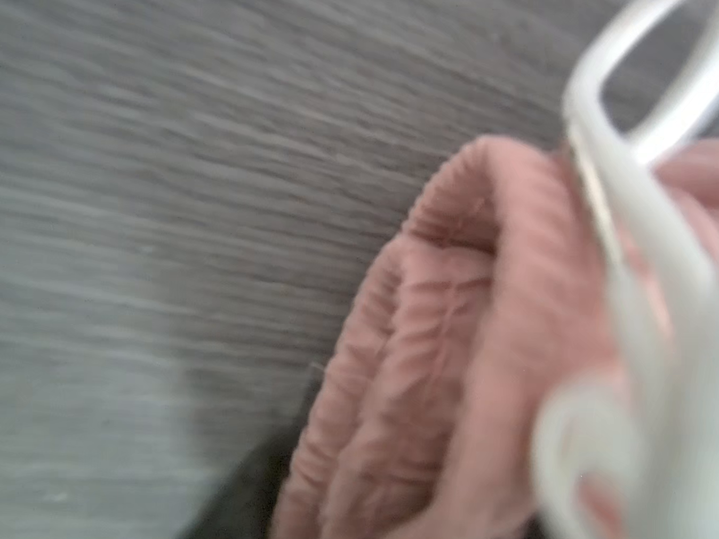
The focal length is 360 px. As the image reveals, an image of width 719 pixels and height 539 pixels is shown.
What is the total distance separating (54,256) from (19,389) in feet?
0.100

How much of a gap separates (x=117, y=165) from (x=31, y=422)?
0.192 feet

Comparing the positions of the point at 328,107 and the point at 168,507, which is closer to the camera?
the point at 328,107

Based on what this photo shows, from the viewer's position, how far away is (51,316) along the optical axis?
7.8 centimetres

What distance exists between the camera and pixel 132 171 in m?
0.071

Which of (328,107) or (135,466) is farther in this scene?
(135,466)

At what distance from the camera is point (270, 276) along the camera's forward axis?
83mm

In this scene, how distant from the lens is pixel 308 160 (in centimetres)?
7.5

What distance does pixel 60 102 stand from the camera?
6.5cm

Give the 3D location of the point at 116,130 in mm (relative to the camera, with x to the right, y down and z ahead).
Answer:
(-44, -24, 68)

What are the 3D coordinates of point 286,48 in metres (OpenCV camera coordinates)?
(-0.013, -0.038, 0.067)

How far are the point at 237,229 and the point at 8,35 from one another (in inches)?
1.73

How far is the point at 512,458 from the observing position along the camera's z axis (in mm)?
59

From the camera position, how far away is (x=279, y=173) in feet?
0.246

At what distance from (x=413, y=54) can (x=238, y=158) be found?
0.040 m

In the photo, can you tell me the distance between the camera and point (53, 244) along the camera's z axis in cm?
7.3
